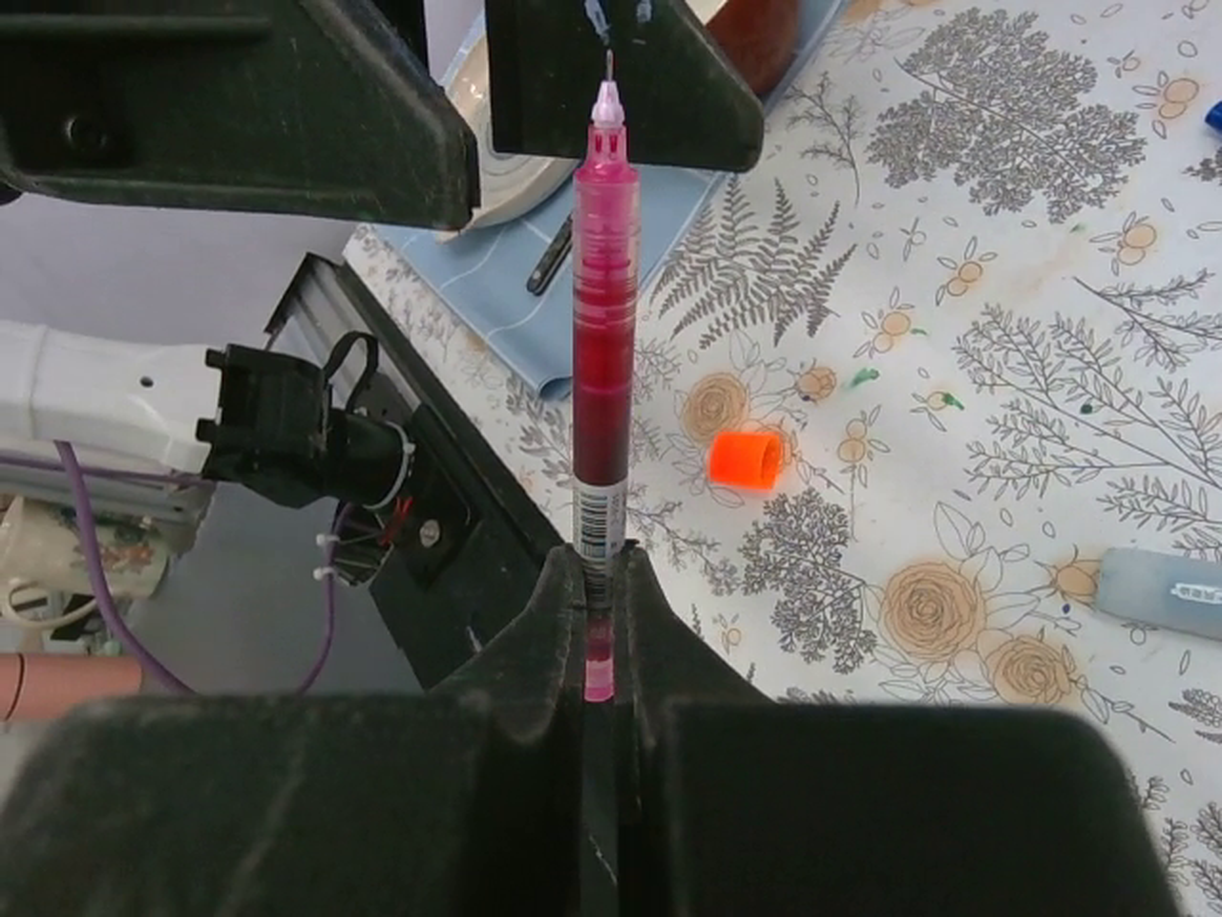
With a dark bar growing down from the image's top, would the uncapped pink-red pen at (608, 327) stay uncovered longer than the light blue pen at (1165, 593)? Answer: no
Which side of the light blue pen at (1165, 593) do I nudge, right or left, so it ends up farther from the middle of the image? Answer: left
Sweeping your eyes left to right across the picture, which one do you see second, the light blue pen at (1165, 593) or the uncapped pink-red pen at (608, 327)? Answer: the light blue pen
